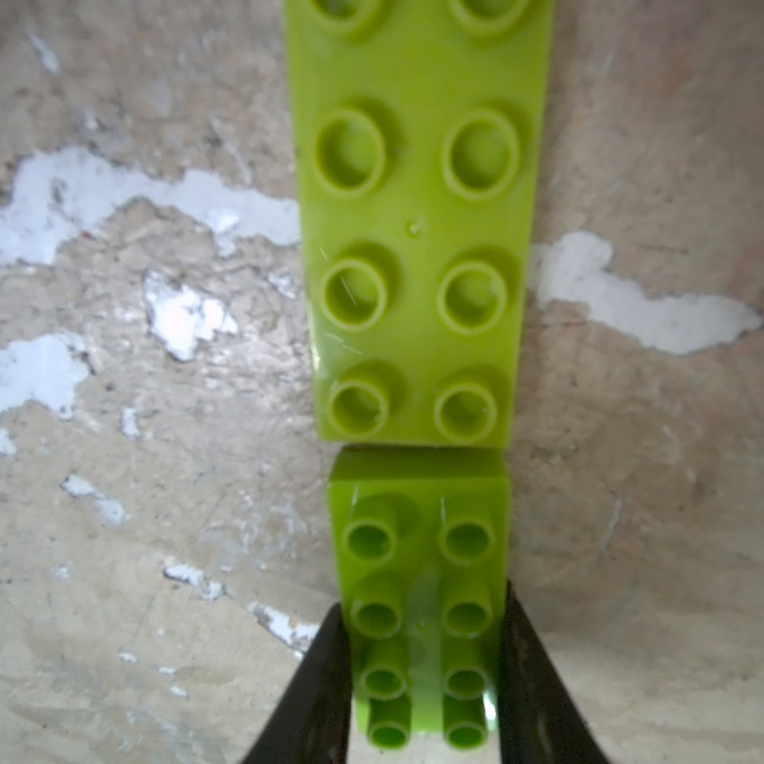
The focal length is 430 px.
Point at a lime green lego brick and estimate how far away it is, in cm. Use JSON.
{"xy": [418, 81], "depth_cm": 5.2}
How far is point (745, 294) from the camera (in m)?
0.069
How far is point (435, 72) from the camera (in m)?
0.052
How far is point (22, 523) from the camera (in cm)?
9.4
